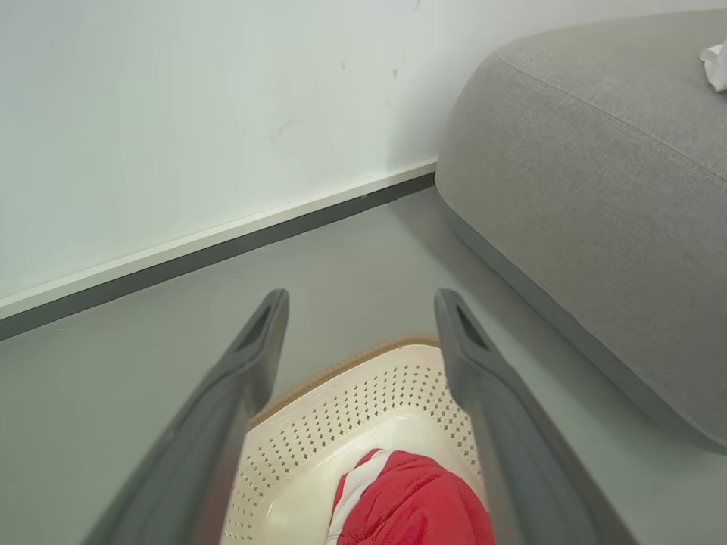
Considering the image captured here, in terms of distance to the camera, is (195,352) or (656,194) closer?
(656,194)

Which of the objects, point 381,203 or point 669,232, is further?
point 381,203

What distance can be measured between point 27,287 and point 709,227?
2.647 feet

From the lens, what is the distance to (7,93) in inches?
13.93

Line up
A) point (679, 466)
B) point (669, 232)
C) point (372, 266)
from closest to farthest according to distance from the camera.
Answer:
point (669, 232) < point (679, 466) < point (372, 266)

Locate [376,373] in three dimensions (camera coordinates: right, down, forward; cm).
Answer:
(1.6, 11.3, 40.1)

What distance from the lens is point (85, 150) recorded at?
424 millimetres

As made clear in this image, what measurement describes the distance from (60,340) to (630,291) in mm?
754

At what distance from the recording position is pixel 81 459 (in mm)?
417

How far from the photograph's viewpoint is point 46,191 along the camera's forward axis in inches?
16.87

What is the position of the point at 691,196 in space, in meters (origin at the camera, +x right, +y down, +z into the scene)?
(0.305, -0.071, 0.331)

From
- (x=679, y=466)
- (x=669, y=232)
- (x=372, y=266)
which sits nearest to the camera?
(x=669, y=232)

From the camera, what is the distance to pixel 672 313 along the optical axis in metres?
0.357

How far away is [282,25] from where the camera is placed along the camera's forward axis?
0.451 meters

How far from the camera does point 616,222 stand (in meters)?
0.382

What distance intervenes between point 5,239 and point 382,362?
0.494 m

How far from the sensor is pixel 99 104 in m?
0.404

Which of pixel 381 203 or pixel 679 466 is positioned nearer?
pixel 679 466

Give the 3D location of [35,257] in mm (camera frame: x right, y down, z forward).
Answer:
(-440, -21, 469)

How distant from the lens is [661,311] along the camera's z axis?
0.365 metres

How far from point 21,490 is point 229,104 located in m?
0.537

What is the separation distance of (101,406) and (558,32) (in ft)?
2.573

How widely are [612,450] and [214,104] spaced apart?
2.231ft
